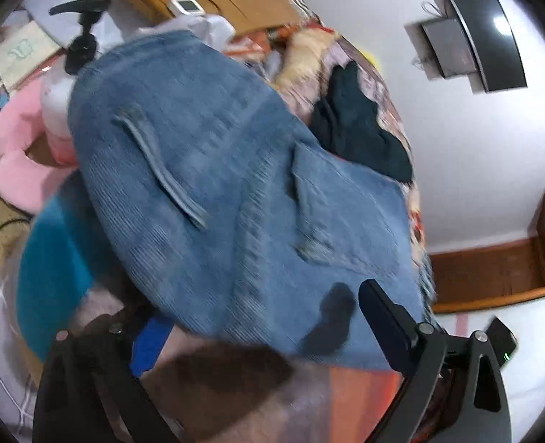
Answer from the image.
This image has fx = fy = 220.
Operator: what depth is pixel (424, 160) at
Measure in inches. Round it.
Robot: 58
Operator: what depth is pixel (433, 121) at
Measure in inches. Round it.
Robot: 47
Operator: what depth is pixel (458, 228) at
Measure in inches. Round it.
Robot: 70
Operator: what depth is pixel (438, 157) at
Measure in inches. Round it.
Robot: 55
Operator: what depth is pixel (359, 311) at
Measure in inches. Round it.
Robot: 5
